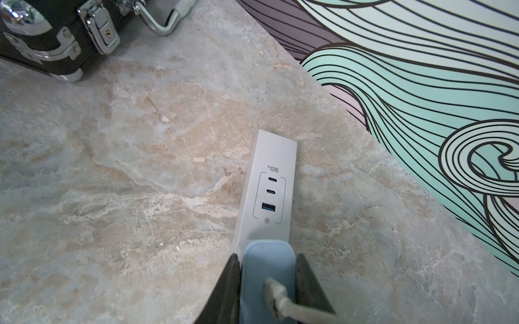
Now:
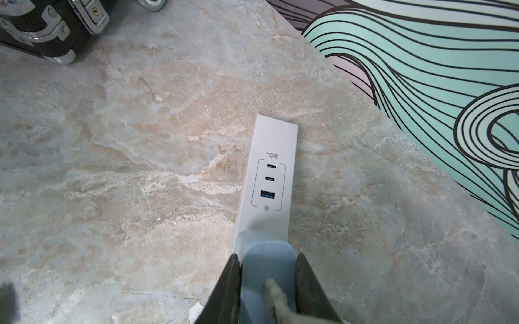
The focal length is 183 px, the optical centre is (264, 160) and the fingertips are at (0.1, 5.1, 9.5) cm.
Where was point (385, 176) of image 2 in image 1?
[380, 200]
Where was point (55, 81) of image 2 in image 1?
[58, 98]
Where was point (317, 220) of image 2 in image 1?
[320, 244]
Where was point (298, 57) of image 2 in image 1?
[298, 84]
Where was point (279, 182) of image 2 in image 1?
[279, 195]
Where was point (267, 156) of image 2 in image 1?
[269, 169]
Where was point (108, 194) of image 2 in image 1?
[108, 218]
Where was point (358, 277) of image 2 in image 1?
[361, 302]
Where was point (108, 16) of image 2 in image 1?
[119, 38]
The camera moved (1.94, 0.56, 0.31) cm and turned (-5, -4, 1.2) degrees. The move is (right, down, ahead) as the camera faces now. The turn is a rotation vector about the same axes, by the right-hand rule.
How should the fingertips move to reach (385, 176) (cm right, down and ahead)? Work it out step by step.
Match in image 1: (380, 200)
Lens distortion: small
Corrected for the turn = (380, 200) rotated by (5, 4, -1.2) degrees = (398, 182)
Parallax in x = 398 − 385 = 13 px
Pixels from centre = 398 − 264 = 134 px
Depth = (focal length × move right − pixels from centre × move ahead) / parallax = (183 × 1.94 − 134 × 0.31) / 13 = (355.02 − 41.54) / 13 = 313.48 / 13 = 24.1 cm
Right of the camera = (x − centre x) × depth / focal length = (385 − 264) × 24.1 / 183 = 15.9 cm
Down from the camera = (y − centre y) × depth / focal length = (176 − 160) × 24.1 / 183 = 2.1 cm
From the fingertips = (right, down, depth) − fingertips = (15.9, 2.1, 24.1) − (0.1, 5.1, 9.5) = (15.8, -3.0, 14.6) cm
Would closing now pinch that exact spot? no
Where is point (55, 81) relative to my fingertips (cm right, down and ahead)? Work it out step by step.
Match in image 1: (58, 98)
Lens distortion: small
Corrected for the turn = (58, 98) rotated by (5, 4, -1.2) degrees = (78, 89)
Parallax in x = 78 − 55 = 23 px
Pixels from centre = 78 − 264 = -186 px
Depth = (focal length × move right − pixels from centre × move ahead) / parallax = (183 × 1.94 − (-186) × 0.31) / 23 = (355.02 − (-57.66)) / 23 = 412.68 / 23 = 17.9 cm
Right of the camera ≈ -20.6 cm
Down from the camera ≈ -7.3 cm
From the fingertips = (right, down, depth) − fingertips = (-20.6, -7.3, 17.9) − (0.1, 5.1, 9.5) = (-20.7, -12.4, 8.4) cm
Would closing now pinch that exact spot? no
